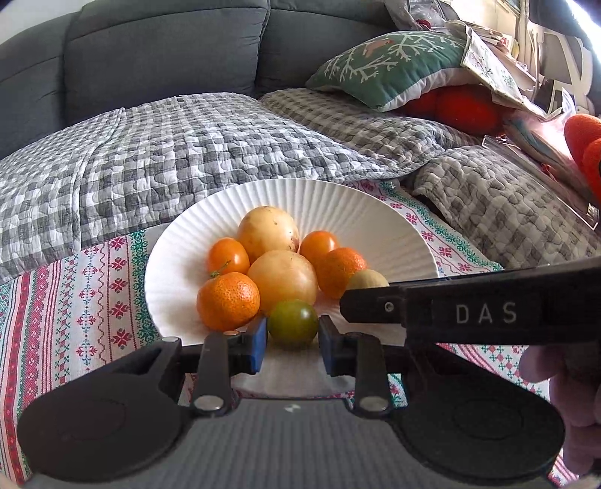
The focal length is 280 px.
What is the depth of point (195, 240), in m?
0.219
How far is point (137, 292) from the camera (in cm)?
21.0
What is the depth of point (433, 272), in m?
0.183
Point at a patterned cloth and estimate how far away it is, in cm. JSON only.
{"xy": [71, 316], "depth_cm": 17.8}
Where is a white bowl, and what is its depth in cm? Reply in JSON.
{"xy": [364, 225], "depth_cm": 24.4}
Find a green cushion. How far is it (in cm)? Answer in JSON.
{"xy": [387, 72], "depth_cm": 38.3}
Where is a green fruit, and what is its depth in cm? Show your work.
Location: (293, 321)
Edges: (291, 348), (294, 299)
Size in pixels = sqrt((294 - 291)^2 + (348 - 299)^2) = 49 px
Real size: about 2.8 cm
Depth = focal length * real size / size in pixels = 280 * 2.8 / 49 = 16.0 cm
